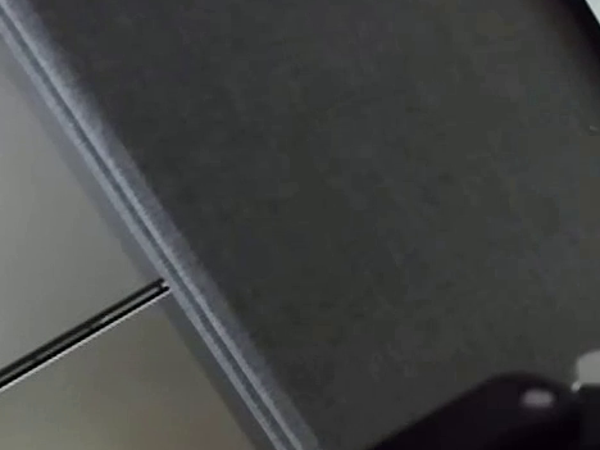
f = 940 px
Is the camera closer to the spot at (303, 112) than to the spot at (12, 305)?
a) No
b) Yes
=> b) Yes
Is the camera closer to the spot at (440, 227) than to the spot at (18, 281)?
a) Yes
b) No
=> a) Yes
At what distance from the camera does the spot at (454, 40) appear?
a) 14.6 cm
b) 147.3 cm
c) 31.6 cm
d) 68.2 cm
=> d) 68.2 cm
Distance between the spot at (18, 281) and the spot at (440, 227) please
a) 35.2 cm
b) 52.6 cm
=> a) 35.2 cm
